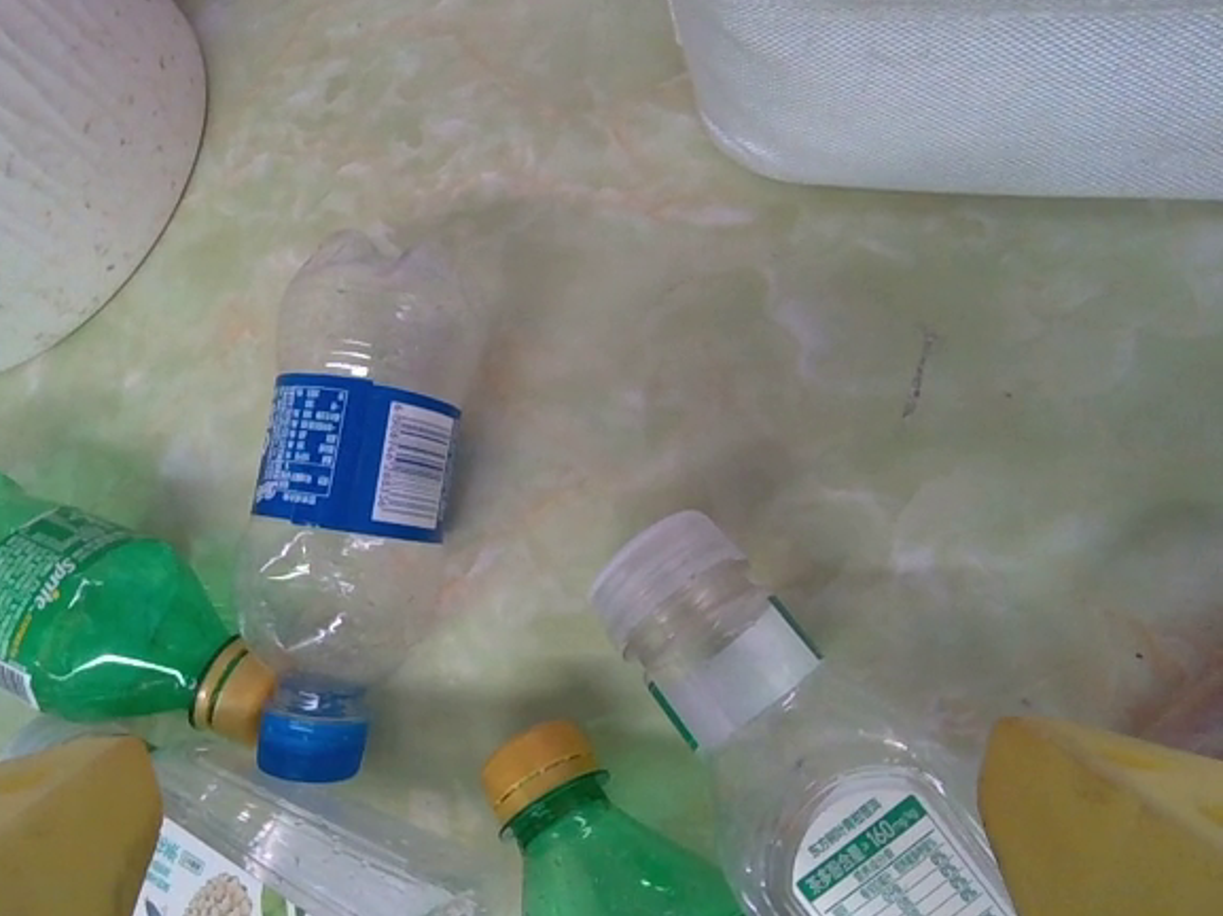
<question>Do you think the blue label is narrow enough for the gripper fingers if they open to 3cm?
A) Yes B) No</question>
<answer>B)</answer>
<question>quick one: does the blue label move right or left to get to the green bottle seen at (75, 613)?
A) left B) right</question>
<answer>A)</answer>
<question>On the screen, to get to the blue label, which vertical direction does the green bottle need to take?
A) down B) up</question>
<answer>B)</answer>
